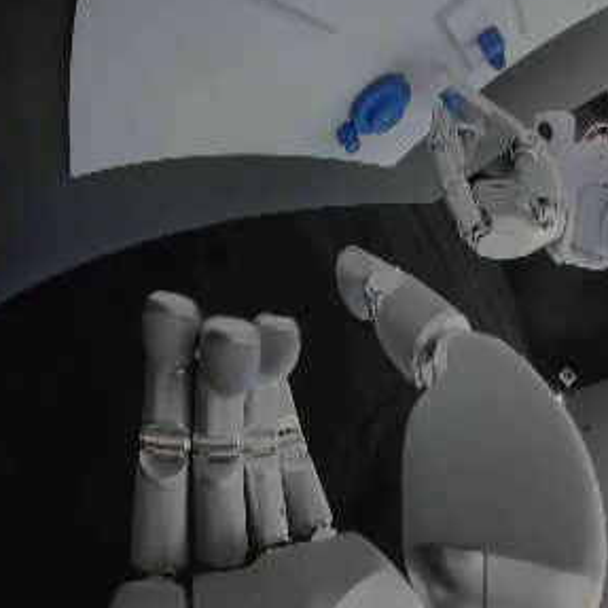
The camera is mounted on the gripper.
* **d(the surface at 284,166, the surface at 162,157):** 5.4 in
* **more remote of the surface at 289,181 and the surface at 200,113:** The surface at 289,181
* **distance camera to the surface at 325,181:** 14.7 in
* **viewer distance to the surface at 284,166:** 11.5 in
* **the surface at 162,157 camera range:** 7.4 in
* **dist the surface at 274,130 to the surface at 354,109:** 3.0 in
